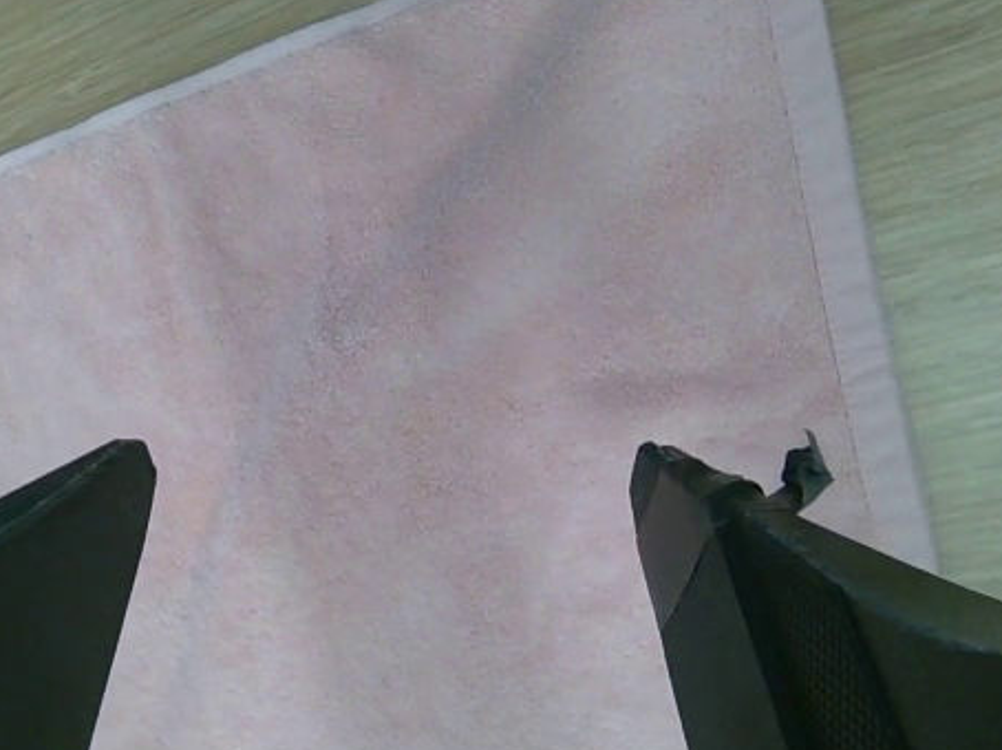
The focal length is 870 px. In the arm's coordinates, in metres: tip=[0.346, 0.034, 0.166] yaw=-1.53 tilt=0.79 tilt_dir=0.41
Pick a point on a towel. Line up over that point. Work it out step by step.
Towel: at (519, 223)
Where the gripper would land: (548, 348)
Offset right in the picture ≈ -0.011 m
Offset up in the picture ≈ 0.041 m
Picture right, in the arm's axes = (cos(yaw), sin(yaw)) = (cos(-1.53), sin(-1.53)) = (0.041, -0.999)
Picture up, in the arm's axes = (-sin(yaw), cos(yaw)) = (0.999, 0.041)
Move = offset right × picture right + offset up × picture up = -0.011 × (0.041, -0.999) + 0.041 × (0.999, 0.041) = (0.041, 0.013) m
Goal = tip + move = (0.346, 0.034) + (0.041, 0.013) = (0.387, 0.047) m
Distance to move = √(0.041² + 0.013²) = 0.043 m
Already lined up (within 0.02 m)? 0.043 ≥ 0.02, so no
